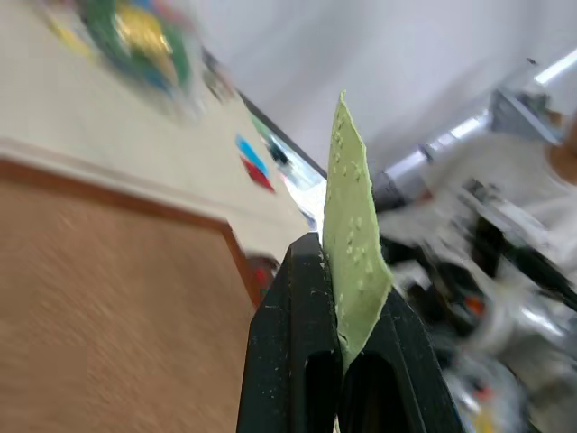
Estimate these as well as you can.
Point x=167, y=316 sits 9.2 inches from the camera.
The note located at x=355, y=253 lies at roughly 2.5 inches from the camera.
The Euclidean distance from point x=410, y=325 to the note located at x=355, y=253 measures 0.7 inches.
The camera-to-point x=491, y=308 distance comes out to 10.0 inches.
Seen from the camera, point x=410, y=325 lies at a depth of 2.6 inches.
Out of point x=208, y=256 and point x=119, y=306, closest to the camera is point x=119, y=306.
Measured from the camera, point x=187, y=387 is 8.5 inches away.
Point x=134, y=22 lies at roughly 14.5 inches from the camera.
